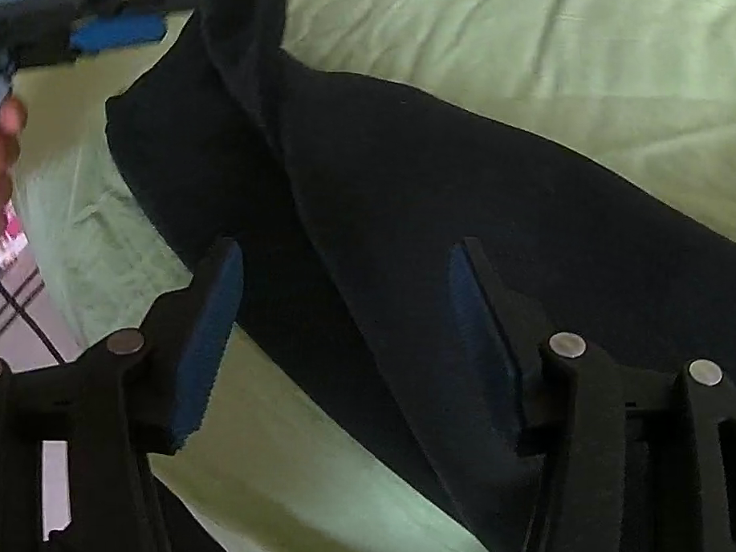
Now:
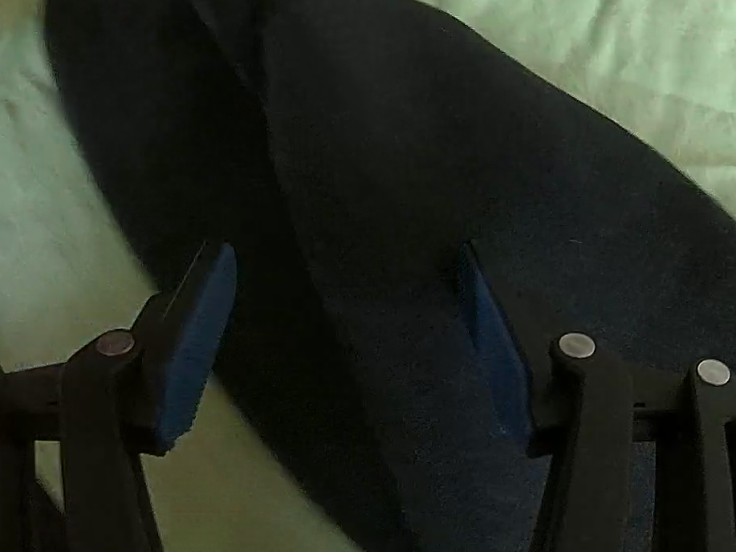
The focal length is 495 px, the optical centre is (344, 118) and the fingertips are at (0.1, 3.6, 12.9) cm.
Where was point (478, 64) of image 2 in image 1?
[443, 122]
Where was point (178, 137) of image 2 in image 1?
[235, 214]
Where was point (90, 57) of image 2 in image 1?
[158, 168]
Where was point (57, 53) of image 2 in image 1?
[124, 167]
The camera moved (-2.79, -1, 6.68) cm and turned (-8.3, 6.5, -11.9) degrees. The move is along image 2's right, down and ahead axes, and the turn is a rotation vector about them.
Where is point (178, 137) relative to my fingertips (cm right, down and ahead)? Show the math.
Match in image 1: (235, 214)
Lens distortion: too large to triangulate
Depth by eye ~ 18.9 cm
Right of the camera ~ -6.6 cm
Down from the camera ~ 0.8 cm
From the fingertips = (right, down, depth) - fingertips = (-6.6, 0.8, 18.9) - (0.1, 3.6, 12.9) = (-6.7, -2.8, 6.0) cm
Would closing now pinch that exact spot? no
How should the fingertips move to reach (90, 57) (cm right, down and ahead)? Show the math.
Match in image 1: (158, 168)
Lens distortion: too large to triangulate
Depth by eye ~ 22.5 cm
Right of the camera ~ -12.8 cm
Down from the camera ~ -3.1 cm
From the fingertips = (right, down, depth) - fingertips = (-12.8, -3.1, 22.5) - (0.1, 3.6, 12.9) = (-12.9, -6.7, 9.6) cm
Would closing now pinch that exact spot? no
